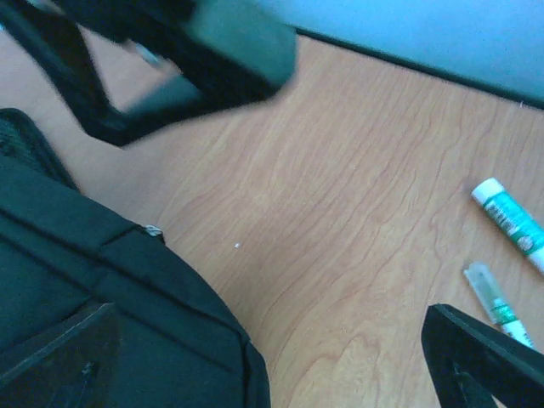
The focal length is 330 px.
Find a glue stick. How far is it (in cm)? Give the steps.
Pixel: (516, 223)
Opposite edges: (506, 234), (528, 213)
Apparent span = √((528 - 506)² + (234 - 213)²) = 30 px
Actual span ≈ 2.1 cm
Distance from the camera = focal length · actual span / apparent span = 330 · 2.1 / 30 = 23.1 cm
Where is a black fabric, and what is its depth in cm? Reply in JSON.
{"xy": [70, 254], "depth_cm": 19.1}
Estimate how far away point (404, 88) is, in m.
0.345
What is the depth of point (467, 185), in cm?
28.0
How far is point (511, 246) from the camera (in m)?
0.250
